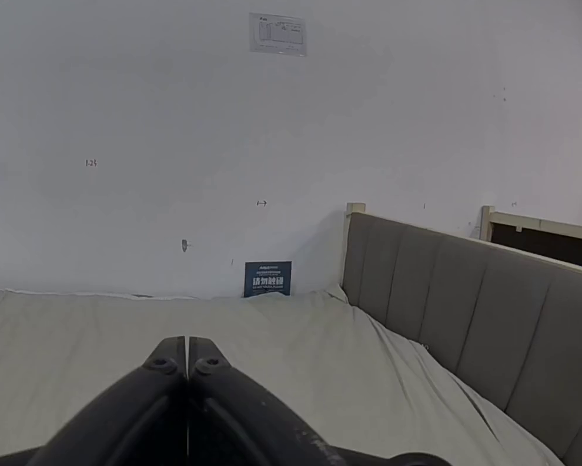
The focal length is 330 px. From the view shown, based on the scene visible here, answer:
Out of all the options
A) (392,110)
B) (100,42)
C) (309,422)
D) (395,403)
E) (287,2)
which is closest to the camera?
(309,422)

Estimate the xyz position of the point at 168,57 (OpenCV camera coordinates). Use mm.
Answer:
(-404, -617, 1004)

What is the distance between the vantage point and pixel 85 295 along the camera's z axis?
3.296 feet

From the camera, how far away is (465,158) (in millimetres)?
1501

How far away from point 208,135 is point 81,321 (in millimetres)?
739

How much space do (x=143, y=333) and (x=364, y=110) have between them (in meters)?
1.128

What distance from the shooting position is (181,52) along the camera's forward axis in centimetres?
101.5

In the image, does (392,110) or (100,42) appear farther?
(392,110)

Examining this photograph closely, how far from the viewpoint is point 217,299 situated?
1.113 m

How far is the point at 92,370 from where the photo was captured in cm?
58.0

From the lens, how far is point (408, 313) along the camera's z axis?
839 millimetres

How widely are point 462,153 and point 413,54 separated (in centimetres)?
51.3

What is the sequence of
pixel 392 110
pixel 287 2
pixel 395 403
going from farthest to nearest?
pixel 392 110 > pixel 287 2 > pixel 395 403

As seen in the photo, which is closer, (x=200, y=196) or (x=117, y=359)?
(x=117, y=359)

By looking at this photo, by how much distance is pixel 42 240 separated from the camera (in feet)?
3.132

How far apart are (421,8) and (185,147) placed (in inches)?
51.24

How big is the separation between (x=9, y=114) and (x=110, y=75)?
419 mm

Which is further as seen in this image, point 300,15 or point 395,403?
point 300,15

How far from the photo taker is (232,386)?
0.080 metres

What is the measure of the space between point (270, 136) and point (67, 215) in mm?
787

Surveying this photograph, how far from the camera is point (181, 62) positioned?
1022mm

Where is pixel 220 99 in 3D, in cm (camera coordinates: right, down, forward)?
(-23.4, -46.8, 109.1)

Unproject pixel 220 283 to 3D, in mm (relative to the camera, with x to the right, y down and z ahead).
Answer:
(-251, 189, 1199)
